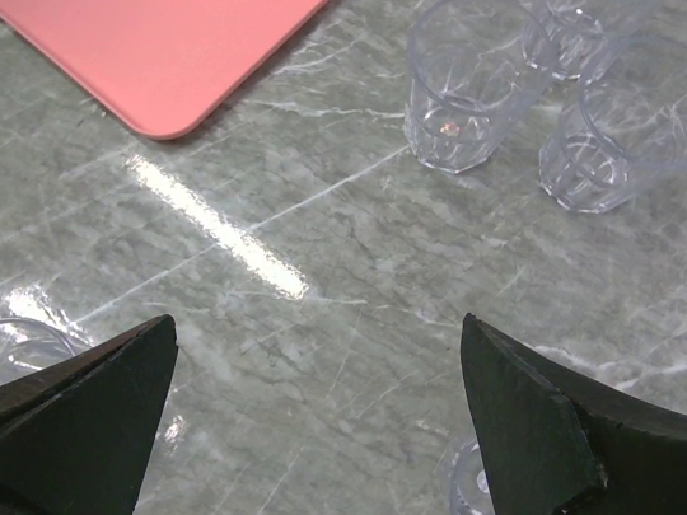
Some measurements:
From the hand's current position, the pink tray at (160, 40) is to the left.
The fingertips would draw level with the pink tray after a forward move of 0.309 m.
